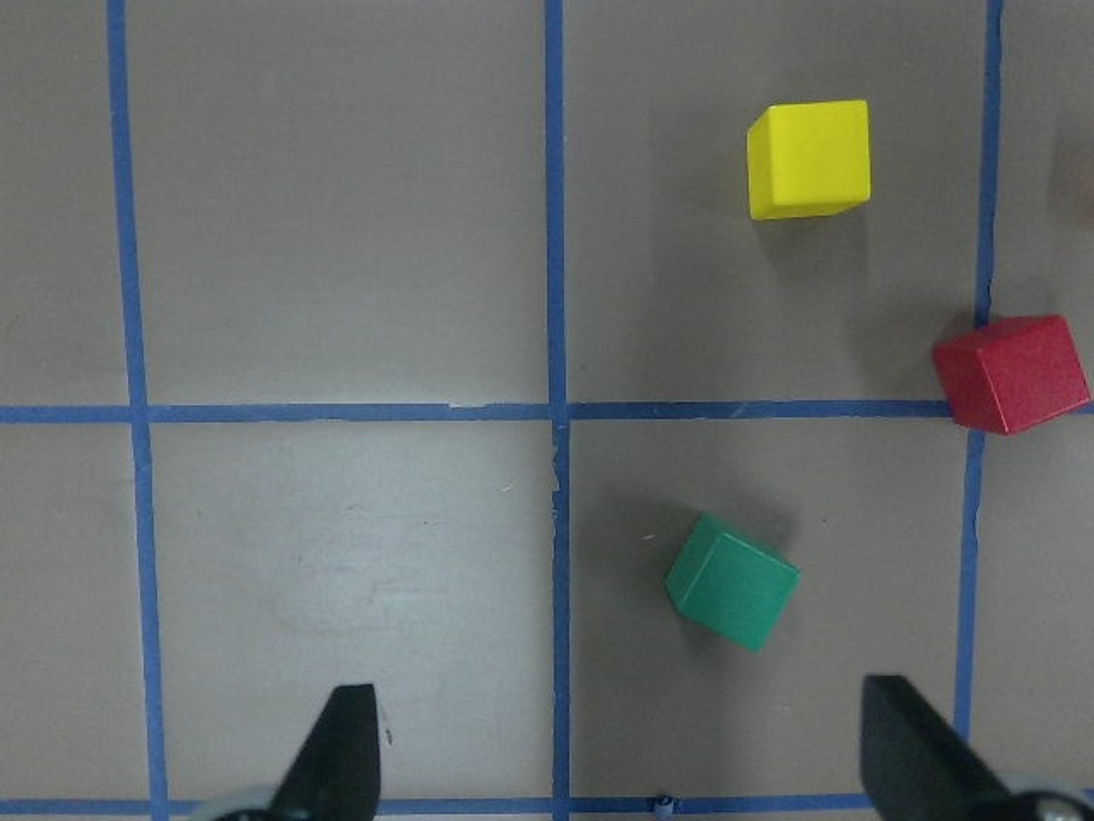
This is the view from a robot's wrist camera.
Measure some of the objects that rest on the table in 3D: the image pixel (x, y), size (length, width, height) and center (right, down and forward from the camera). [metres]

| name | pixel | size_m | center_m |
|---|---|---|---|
| yellow cube | [807, 159] | [0.054, 0.053, 0.049] | [0.134, -0.128, 0.417] |
| green cube | [722, 580] | [0.055, 0.051, 0.051] | [0.098, 0.090, 0.437] |

